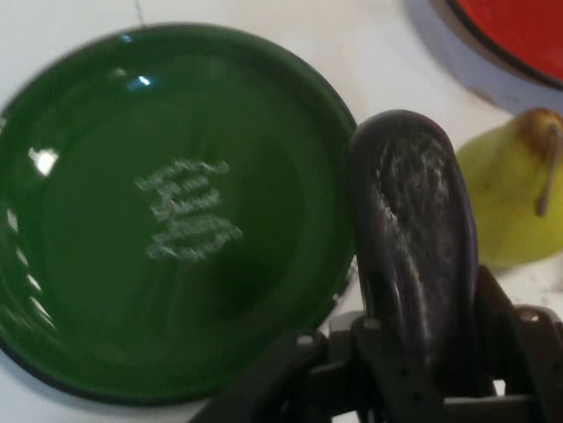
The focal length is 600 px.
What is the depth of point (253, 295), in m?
0.333
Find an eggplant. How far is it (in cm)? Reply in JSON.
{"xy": [415, 222], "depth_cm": 16.7}
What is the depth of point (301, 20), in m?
0.408
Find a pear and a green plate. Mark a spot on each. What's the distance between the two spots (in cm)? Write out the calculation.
Pear: pixel (522, 201), depth ≈ 29.3 cm
Green plate: pixel (91, 262), depth ≈ 33.7 cm
Offset in the image plane ≈ 22.8 cm
Depth offset = 33.7 - 29.3 = 4.4 cm
Distance = sqrt(offset in the image plane^2 + depth offset^2) = sqrt(22.8^2 + 4.4^2) = 23.2 cm
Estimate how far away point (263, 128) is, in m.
0.370
